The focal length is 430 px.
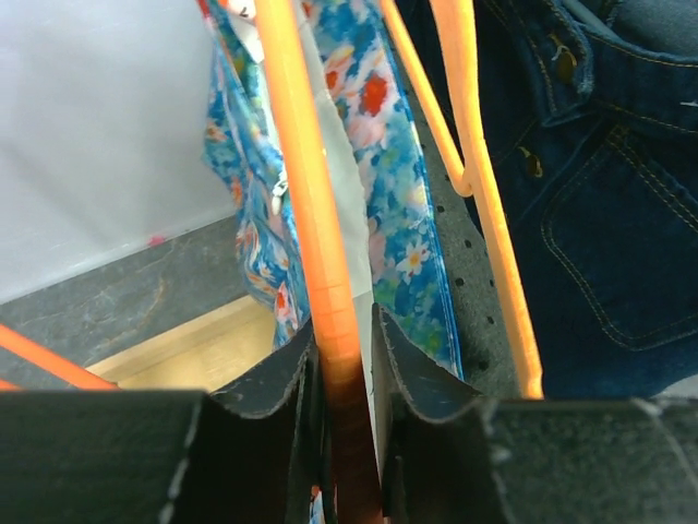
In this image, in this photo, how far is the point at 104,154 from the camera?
18.88 inches

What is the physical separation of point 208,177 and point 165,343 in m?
0.227

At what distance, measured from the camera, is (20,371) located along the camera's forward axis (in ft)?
1.787

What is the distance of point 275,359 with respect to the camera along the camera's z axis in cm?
9.7

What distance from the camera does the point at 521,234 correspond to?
381 mm

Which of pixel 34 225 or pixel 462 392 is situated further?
pixel 34 225

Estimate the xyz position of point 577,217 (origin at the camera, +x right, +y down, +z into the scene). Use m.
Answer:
(0.165, -0.034, 0.315)

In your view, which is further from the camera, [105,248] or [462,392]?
[105,248]

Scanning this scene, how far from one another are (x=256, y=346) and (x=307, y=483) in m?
0.487

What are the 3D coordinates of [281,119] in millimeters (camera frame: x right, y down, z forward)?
(-19, -37, 111)

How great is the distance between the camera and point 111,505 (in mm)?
29

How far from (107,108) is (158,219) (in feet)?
0.653

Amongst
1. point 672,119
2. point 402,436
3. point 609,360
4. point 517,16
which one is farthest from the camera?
point 609,360

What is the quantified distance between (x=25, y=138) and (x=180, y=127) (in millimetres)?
149

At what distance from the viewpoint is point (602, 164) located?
28.1 cm

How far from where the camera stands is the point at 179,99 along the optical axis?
466 mm

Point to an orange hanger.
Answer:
(312, 207)

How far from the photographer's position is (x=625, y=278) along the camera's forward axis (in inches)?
11.57
